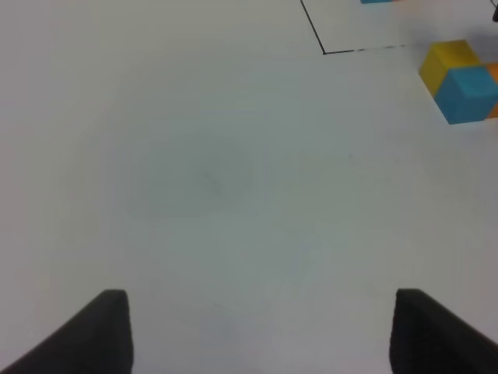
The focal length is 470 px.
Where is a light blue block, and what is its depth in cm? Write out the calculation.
Pixel: (465, 97)
Endpoints: (463, 68), (469, 121)
Span in the image = √((469 - 463)² + (121 - 68)²) = 53 px
Actual span ≈ 5.1 cm
Depth = focal length × actual span / span in the image = 470 × 5.1 / 53 = 45.2 cm
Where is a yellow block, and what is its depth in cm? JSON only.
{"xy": [447, 54], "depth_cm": 45.7}
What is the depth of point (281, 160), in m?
0.430
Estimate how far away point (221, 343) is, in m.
0.338
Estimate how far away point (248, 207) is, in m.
0.401
